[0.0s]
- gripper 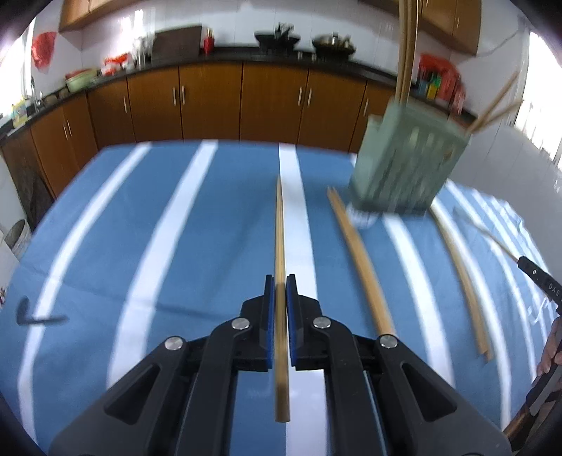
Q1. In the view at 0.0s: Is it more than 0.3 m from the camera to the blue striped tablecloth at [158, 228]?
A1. nope

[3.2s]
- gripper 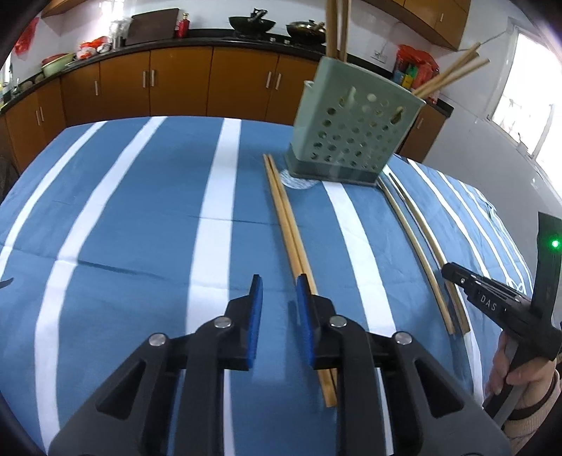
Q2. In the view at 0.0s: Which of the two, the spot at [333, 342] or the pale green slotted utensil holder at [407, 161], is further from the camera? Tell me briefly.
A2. I think the pale green slotted utensil holder at [407, 161].

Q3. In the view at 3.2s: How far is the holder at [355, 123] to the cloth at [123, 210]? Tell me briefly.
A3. The distance is about 0.240 m.

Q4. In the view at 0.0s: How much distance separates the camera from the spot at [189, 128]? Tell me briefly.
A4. I'd say 1.160 m.

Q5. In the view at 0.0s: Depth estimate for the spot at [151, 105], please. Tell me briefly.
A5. Roughly 0.988 m from the viewpoint.

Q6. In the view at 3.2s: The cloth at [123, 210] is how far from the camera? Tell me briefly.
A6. Roughly 0.157 m.

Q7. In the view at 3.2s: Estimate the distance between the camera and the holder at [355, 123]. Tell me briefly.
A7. Looks like 0.194 m.

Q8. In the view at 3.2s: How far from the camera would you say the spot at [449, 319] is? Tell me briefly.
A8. I'd say 0.150 m.

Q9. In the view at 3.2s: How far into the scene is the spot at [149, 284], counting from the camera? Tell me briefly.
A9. Close to 0.125 m.

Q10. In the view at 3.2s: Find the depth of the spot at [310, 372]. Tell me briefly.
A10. Around 0.113 m.

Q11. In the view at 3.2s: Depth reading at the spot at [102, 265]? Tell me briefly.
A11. The camera is 0.120 m from the spot at [102, 265].

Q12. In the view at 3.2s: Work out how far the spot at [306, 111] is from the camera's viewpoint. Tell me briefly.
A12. The spot at [306, 111] sits about 0.198 m away.

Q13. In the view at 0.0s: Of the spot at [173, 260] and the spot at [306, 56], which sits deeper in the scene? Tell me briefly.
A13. I'd go with the spot at [306, 56].

